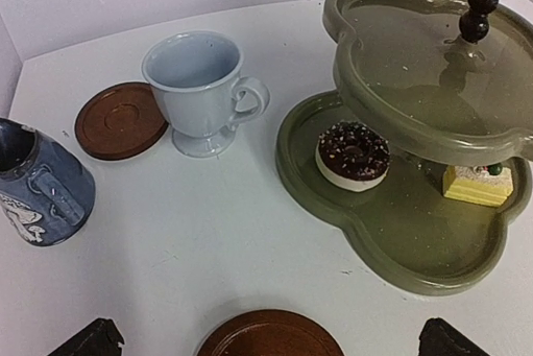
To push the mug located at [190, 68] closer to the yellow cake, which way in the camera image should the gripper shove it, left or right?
right
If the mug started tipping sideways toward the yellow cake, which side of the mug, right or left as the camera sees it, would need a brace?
right
